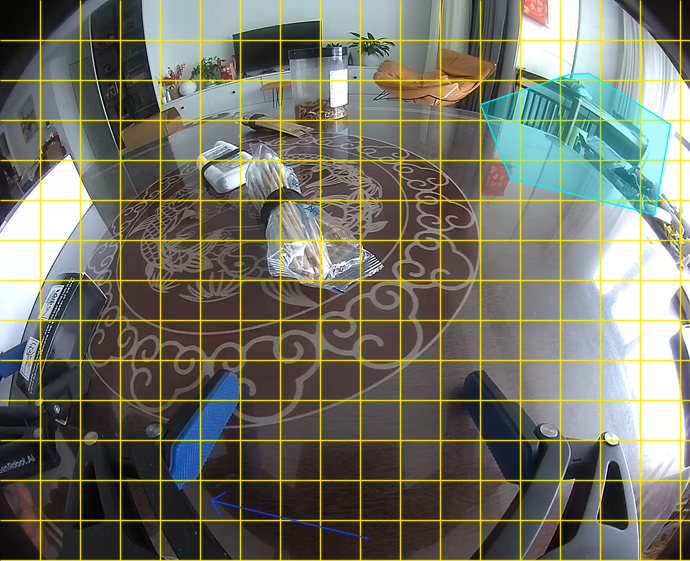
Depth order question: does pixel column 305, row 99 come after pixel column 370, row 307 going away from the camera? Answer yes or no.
Yes
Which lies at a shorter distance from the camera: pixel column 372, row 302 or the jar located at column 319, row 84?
Pixel column 372, row 302
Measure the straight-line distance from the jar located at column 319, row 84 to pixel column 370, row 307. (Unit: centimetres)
33.4 centimeters
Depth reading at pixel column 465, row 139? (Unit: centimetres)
29.3 centimeters
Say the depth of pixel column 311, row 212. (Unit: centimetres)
13.9 centimeters
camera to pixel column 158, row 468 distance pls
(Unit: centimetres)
4.7 centimeters
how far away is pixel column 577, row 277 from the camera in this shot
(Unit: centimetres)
14.8 centimeters
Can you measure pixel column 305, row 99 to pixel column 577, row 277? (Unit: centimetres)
38.9 centimeters
